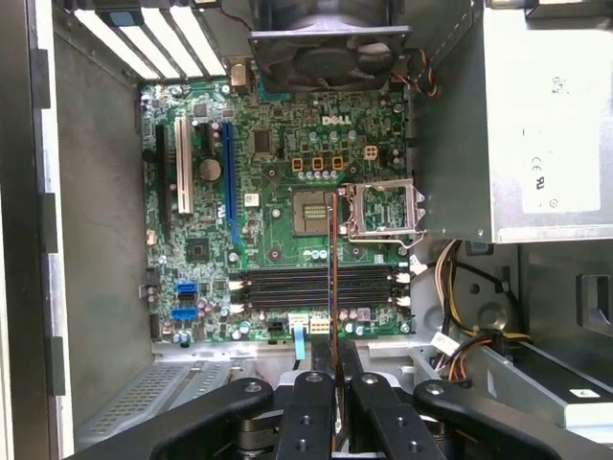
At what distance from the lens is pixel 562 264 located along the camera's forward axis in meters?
0.285

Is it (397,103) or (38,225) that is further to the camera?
(397,103)

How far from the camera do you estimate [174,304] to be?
35.2 centimetres

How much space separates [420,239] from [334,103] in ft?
0.477

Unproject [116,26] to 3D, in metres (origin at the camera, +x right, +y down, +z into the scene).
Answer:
(-0.116, -0.126, 0.227)

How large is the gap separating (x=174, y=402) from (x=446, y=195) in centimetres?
24.9

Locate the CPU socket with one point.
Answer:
(314,210)

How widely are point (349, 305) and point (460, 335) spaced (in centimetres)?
11.0

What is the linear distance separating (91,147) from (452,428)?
0.289 meters

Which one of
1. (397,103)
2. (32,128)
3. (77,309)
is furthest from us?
(397,103)

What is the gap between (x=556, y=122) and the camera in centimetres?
20.6

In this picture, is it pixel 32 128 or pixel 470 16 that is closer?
pixel 32 128

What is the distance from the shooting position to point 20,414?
0.646ft

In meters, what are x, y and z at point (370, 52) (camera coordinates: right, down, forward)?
(0.039, -0.113, 0.234)

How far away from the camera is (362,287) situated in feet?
1.135

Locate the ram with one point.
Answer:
[332,277]

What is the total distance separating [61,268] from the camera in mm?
203

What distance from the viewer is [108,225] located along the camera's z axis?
0.967ft

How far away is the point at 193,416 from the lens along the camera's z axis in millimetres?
92
